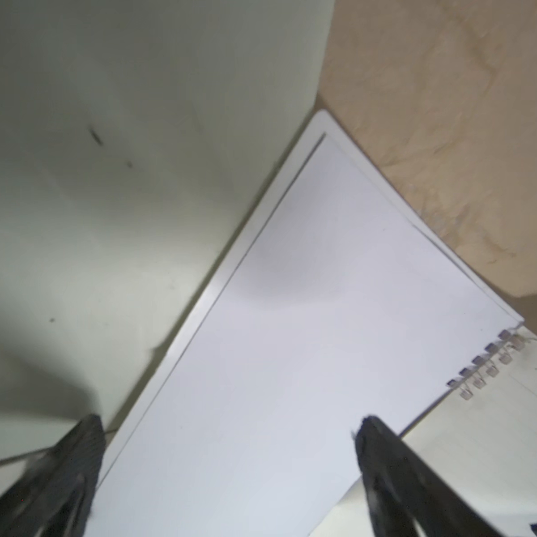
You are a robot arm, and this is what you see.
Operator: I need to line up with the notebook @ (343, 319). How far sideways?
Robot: 0.046 m to the right
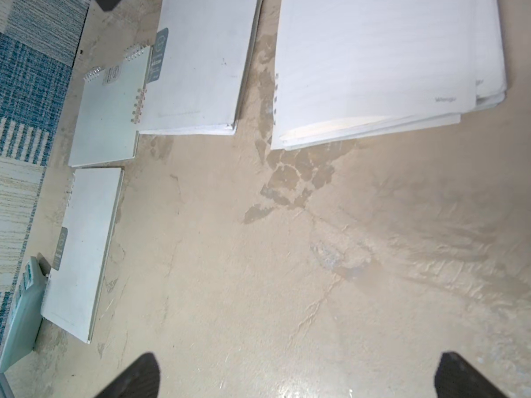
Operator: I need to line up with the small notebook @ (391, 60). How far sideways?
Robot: 0.063 m to the right
